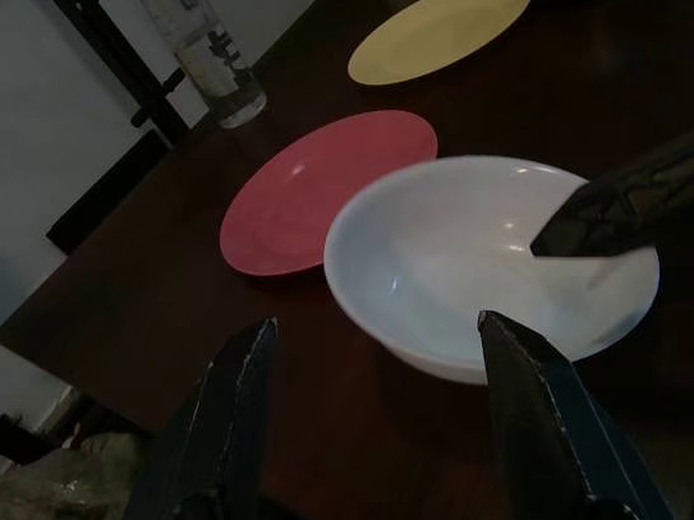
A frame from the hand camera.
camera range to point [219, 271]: 18.0 in
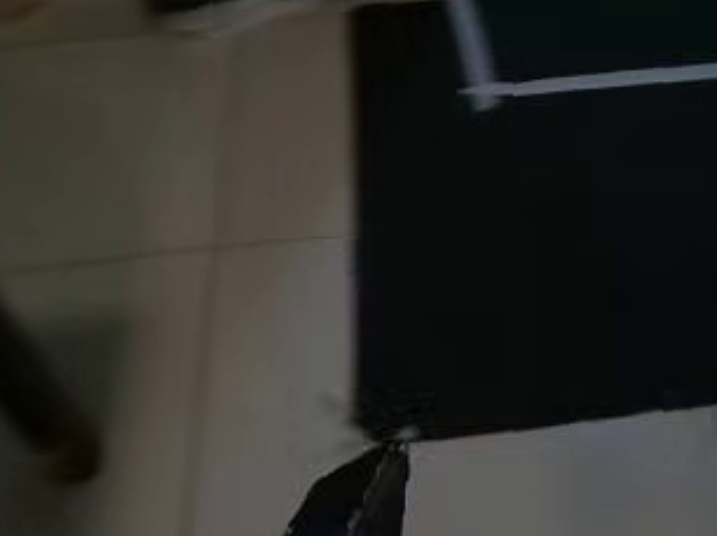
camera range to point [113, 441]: 39.1 in
